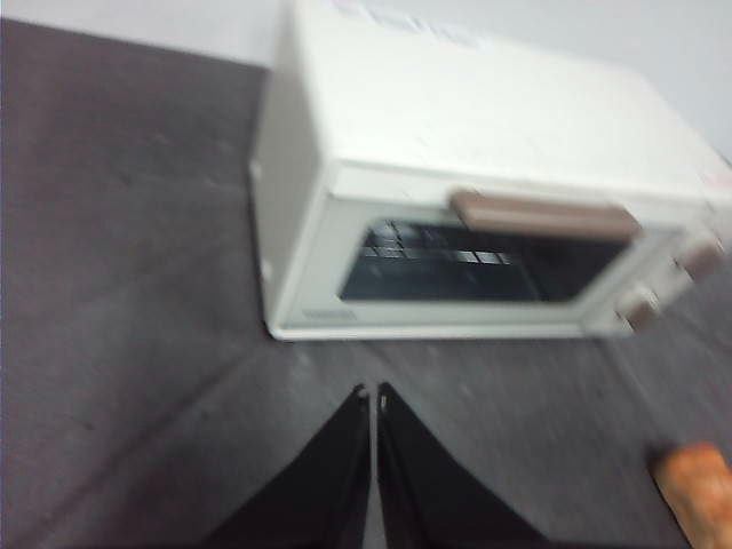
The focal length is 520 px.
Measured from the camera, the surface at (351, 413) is 10 centimetres away.
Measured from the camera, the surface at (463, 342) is 49 centimetres away.
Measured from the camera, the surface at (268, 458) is 36 centimetres away.
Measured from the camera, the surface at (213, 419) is 36 centimetres away.
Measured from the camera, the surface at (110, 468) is 32 centimetres away.
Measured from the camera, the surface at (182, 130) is 55 centimetres away.
